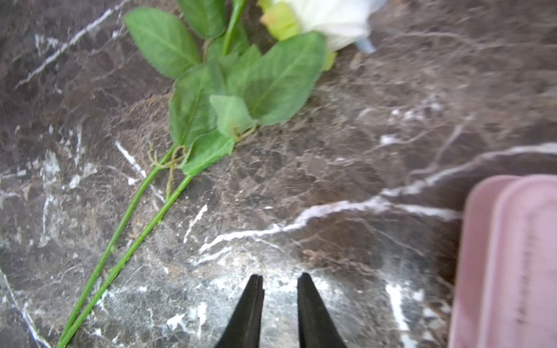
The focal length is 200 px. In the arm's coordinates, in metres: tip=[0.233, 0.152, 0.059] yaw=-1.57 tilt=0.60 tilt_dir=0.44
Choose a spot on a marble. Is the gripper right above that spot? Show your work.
Marble: pixel (335, 197)
Spot straight below the gripper: (297, 253)
Offset right in the image ≈ 0.028 m
Offset up in the image ≈ 0.039 m
Image right, in the arm's axes = (cos(yaw), sin(yaw)) = (cos(-1.57), sin(-1.57)) = (0.001, -1.000)
Image up, in the arm's axes = (-sin(yaw), cos(yaw)) = (1.000, 0.001)
Move = offset right × image right + offset up × image up = 0.028 × (0.001, -1.000) + 0.039 × (1.000, 0.001) = (0.039, -0.028) m
New position = tip + move = (0.233, 0.152) + (0.039, -0.028) = (0.272, 0.124) m
Length of the move = √(0.039² + (-0.028)²) = 0.048 m
Lined up (within 0.02 m)? 0.048 ≥ 0.02, so no
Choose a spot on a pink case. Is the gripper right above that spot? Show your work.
Pink case: pixel (505, 294)
Spot straight below the gripper: (297, 253)
Offset right in the image ≈ 0.103 m
Offset up in the image ≈ -0.001 m
Image right, in the arm's axes = (cos(yaw), sin(yaw)) = (cos(-1.57), sin(-1.57)) = (0.001, -1.000)
Image up, in the arm's axes = (-sin(yaw), cos(yaw)) = (1.000, 0.001)
Move = offset right × image right + offset up × image up = 0.103 × (0.001, -1.000) + (-0.001) × (1.000, 0.001) = (-0.001, -0.103) m
New position = tip + move = (0.233, 0.152) + (-0.001, -0.103) = (0.232, 0.049) m
Length of the move = √((-0.001)² + (-0.103)²) = 0.103 m
Lined up (within 0.02 m)? 0.103 ≥ 0.02, so no
